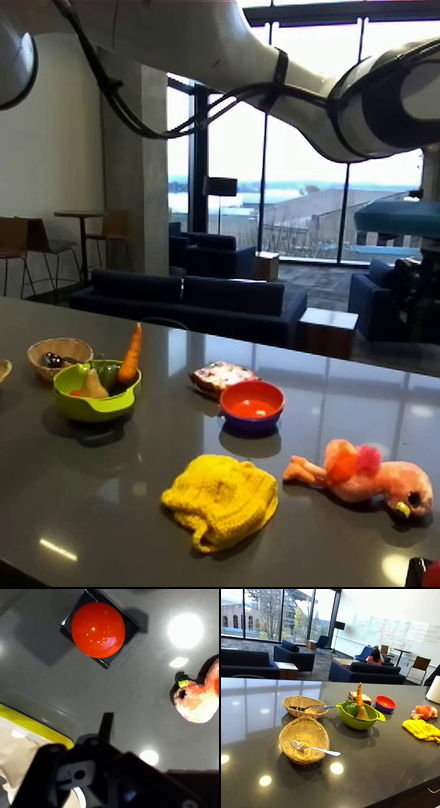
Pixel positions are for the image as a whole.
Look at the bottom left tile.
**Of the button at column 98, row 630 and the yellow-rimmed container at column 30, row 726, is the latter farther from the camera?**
yes

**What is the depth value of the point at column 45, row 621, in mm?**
465 mm

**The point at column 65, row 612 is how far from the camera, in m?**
0.452 m

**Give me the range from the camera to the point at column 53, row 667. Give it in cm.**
50.0 cm

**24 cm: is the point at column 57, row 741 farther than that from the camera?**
yes

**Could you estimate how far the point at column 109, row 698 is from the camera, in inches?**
20.0 in

